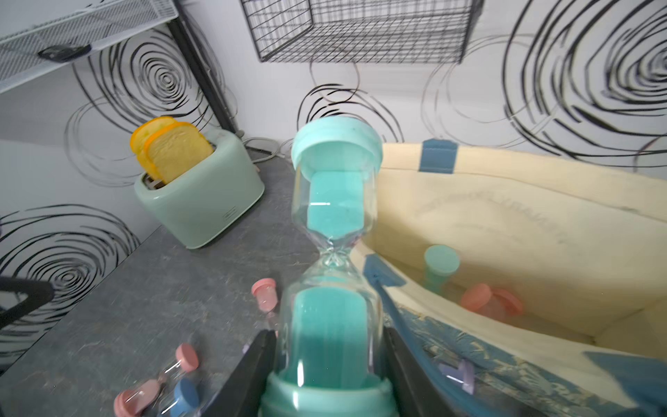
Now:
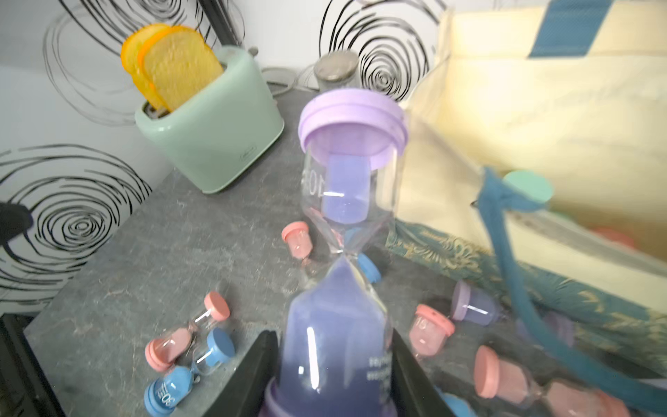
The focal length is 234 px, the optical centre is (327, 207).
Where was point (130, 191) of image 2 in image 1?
[119, 244]
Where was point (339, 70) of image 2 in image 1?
hidden
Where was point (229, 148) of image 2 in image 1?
[213, 211]
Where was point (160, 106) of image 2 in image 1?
[157, 178]
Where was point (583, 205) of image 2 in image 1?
[484, 271]
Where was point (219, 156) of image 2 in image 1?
[203, 218]
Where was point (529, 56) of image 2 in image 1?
[419, 170]
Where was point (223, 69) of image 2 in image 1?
[213, 149]
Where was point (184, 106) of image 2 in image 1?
[178, 179]
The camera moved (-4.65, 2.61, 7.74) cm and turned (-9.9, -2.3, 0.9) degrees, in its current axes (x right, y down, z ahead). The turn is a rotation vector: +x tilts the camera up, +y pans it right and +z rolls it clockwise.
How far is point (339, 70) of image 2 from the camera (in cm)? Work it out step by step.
In image 1: hidden, so can't triangulate
Estimated depth ≈ 33.6 cm
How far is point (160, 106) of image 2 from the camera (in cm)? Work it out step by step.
In image 1: (157, 178)
Lens distortion: small, but non-square pixels can throw off triangulation
Estimated depth ≈ 38.2 cm
